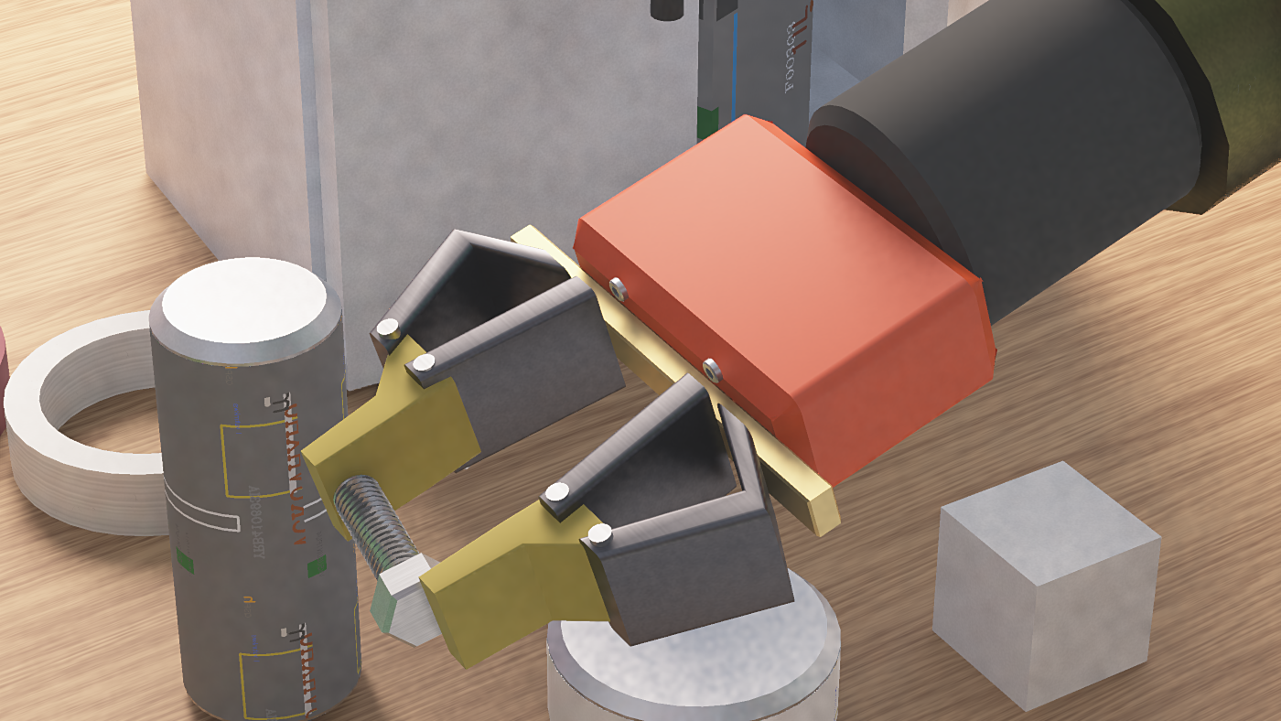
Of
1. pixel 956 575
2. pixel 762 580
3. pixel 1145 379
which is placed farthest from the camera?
pixel 1145 379

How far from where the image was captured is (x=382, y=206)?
1.026 m

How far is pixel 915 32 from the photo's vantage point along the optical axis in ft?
3.276

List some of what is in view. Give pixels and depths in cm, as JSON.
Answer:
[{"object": "bolt", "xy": [388, 561], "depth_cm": 60.2}, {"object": "can", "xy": [254, 489], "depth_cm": 85.8}]

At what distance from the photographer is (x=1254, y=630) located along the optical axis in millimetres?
952

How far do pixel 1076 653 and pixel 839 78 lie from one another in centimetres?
38.3

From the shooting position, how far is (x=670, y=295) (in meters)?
0.622

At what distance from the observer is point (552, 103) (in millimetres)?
1039

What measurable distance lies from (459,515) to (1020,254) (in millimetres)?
405

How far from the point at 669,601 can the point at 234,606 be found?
12.55 inches

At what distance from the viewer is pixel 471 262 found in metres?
0.649

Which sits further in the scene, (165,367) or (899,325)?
(165,367)

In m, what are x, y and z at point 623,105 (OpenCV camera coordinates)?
(-0.006, -0.086, 1.054)

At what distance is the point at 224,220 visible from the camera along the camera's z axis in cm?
111.5

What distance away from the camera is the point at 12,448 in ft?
3.304

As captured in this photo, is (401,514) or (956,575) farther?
(401,514)

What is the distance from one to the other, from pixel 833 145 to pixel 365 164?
1.307ft

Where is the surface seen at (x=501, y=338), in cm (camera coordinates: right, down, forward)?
(-2.8, -0.4, 62.5)
